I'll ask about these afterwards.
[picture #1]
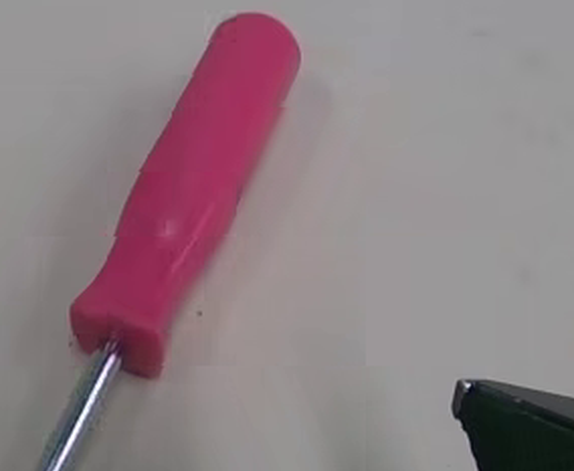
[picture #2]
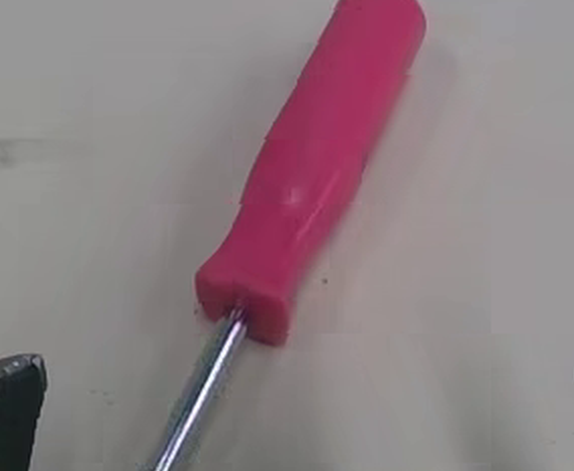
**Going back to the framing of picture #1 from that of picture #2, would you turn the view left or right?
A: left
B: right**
B

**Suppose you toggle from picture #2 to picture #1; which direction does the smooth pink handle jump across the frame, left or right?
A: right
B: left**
B

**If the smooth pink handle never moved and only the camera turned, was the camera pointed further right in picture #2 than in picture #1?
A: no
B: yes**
A

